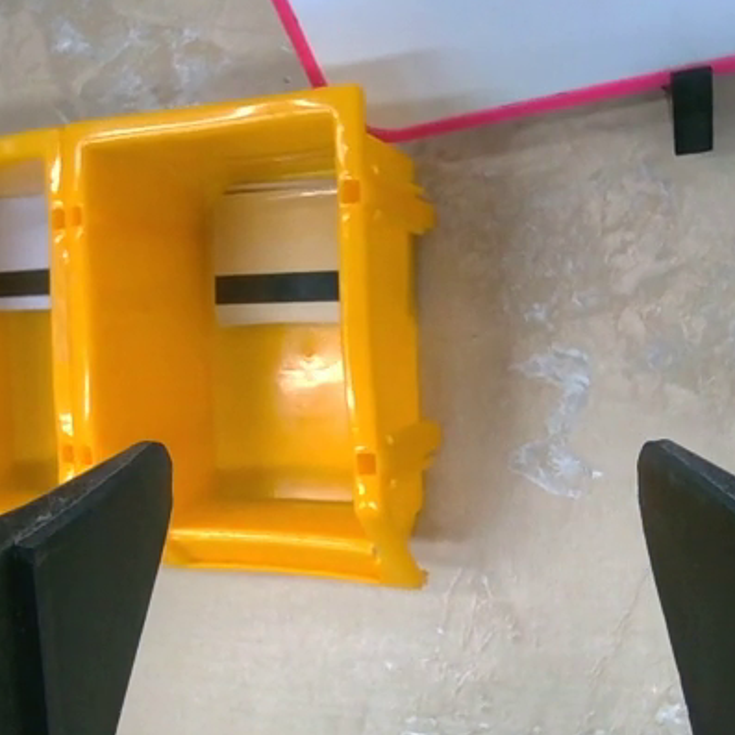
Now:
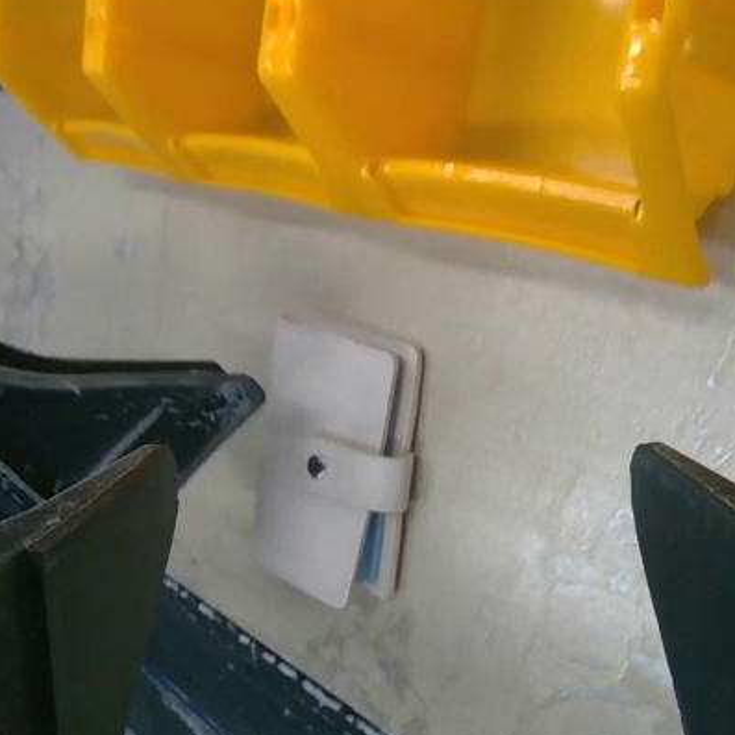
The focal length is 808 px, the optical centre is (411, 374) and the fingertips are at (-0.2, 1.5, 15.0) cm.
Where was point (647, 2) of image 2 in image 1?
[364, 463]
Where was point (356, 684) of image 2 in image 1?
out of view
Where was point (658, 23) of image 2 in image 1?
[374, 475]
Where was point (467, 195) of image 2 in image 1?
[243, 547]
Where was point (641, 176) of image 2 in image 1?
[377, 541]
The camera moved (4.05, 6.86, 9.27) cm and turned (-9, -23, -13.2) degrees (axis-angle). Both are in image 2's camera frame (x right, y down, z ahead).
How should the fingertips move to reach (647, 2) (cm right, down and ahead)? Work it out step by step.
Same point in image 1: (364, 463)
Lens distortion: small
Corrected for the turn = (364, 463) rotated by (9, 23, 13.2) degrees = (691, 362)
Parallax in y = 362 - 2 = 360 px
Pixels from centre = 362 - 374 = -12 px
Depth = (focal length · move down - pixels from centre · move ahead) / parallax = (808 · 6.86 - (-12) · 9.27) / 360 = (5542.88 - (-111.24)) / 360 = 5654.12 / 360 = 15.7 cm
Right of the camera = (x - centre x) · depth / focal length = (647 - 411) · 15.7 / 808 = 4.6 cm
Down from the camera = (y - centre y) · depth / focal length = (2 - 374) · 15.7 / 808 = -7.2 cm
Offset = (right, down, depth) - fingertips = (4.6, -7.2, 15.7) - (-0.2, 1.5, 15.0) = (4.8, -8.7, 0.7) cm
Is that point where the fingertips would close? no
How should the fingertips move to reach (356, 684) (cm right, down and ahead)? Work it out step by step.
Same point in image 1: out of view, so can't triangulate
Depth by eye ≈ 35.0 cm
Right of the camera = (x - centre x) · depth / focal length = (356 - 411) · 35.0 / 808 = -2.4 cm
Down from the camera = (y - centre y) · depth / focal length = (684 - 374) · 35.0 / 808 = 13.4 cm
Offset = (right, down, depth) - fingertips = (-2.4, 13.4, 35.0) - (-0.2, 1.5, 15.0) = (-2.2, 11.9, 20.0) cm
Is that point where the fingertips would close? no
